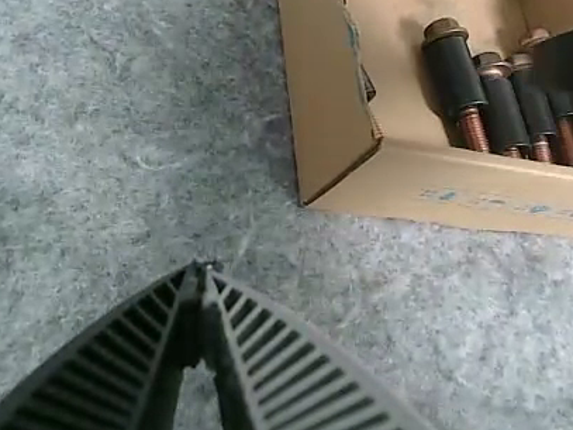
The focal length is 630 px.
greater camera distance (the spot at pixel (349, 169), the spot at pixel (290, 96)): The spot at pixel (290, 96)
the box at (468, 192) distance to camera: 23.2 centimeters
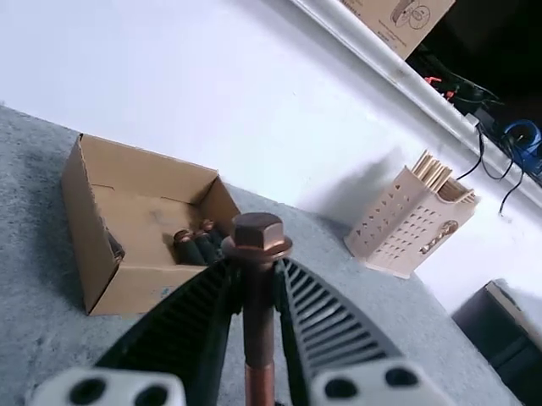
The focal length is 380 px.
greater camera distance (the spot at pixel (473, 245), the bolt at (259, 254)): The spot at pixel (473, 245)
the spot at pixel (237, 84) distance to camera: 46.5 centimeters
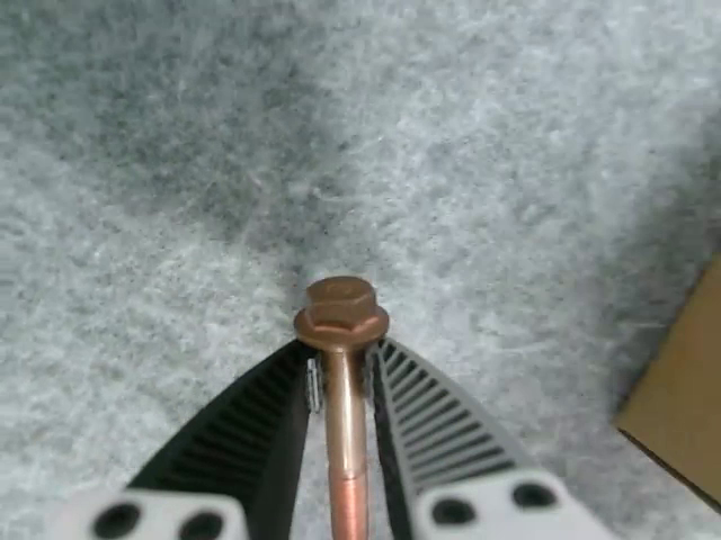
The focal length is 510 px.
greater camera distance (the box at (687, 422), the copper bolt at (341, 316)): The box
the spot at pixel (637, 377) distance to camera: 17.2 centimeters
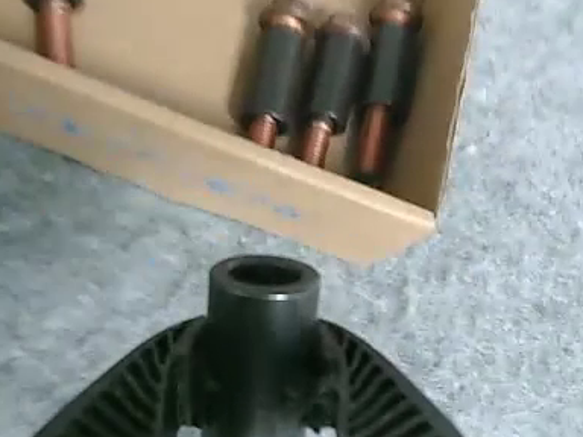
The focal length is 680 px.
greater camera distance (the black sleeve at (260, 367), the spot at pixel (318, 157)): The spot at pixel (318, 157)
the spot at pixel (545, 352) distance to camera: 25.6 centimeters
